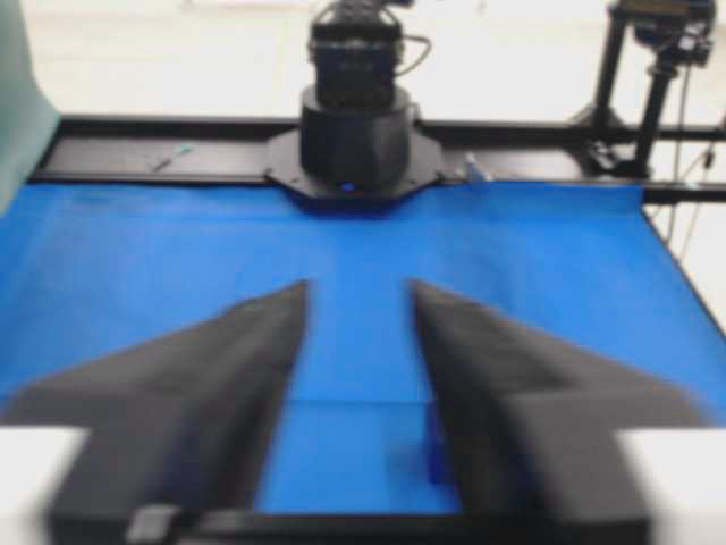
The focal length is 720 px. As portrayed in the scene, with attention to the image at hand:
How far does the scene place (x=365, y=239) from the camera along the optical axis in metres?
0.724

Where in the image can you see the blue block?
[435,449]

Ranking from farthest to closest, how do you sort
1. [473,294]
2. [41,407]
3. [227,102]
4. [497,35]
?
[497,35] > [227,102] > [473,294] > [41,407]

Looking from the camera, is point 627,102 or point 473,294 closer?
point 473,294

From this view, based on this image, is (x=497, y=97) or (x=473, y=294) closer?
(x=473, y=294)

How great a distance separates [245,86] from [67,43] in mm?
897

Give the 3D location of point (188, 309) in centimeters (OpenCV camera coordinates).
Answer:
(-3.5, 0.9, 15.6)

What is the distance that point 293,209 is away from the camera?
764 millimetres

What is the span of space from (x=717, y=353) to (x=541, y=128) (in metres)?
0.431

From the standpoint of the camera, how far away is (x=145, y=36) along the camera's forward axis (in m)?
2.976

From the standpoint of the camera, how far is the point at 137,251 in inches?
27.44

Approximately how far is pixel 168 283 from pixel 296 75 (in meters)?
2.095

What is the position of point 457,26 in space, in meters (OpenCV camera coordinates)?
(0.469, -1.051, 3.151)

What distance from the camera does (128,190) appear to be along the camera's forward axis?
2.609 ft

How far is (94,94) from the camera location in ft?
7.958

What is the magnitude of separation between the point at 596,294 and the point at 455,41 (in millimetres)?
2508

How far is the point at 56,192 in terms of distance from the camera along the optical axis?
790mm

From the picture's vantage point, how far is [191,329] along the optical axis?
155mm
